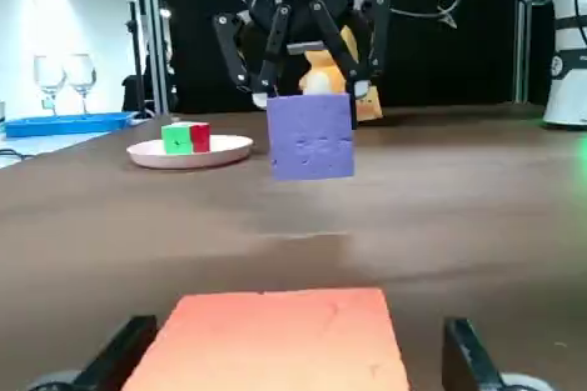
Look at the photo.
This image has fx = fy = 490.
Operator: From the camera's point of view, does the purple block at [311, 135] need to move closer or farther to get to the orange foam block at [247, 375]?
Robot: closer
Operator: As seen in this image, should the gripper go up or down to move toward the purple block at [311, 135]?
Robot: up
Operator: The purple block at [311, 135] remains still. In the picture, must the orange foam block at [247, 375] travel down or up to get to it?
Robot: up
